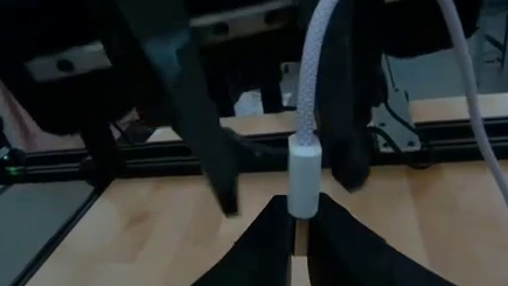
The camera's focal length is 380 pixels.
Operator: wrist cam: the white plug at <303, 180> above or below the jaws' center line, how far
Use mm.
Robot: up 18 mm
